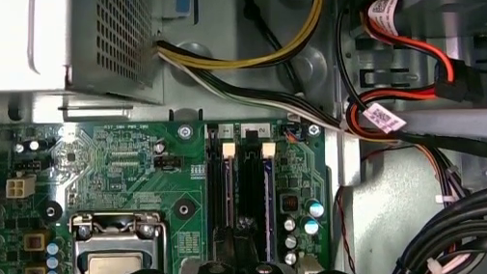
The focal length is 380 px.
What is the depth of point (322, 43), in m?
0.231
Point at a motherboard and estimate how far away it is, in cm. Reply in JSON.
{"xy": [41, 213], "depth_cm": 21.5}
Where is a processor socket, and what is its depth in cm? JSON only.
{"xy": [117, 244], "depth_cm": 20.9}
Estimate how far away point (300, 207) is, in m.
0.211
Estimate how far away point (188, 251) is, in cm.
21.5
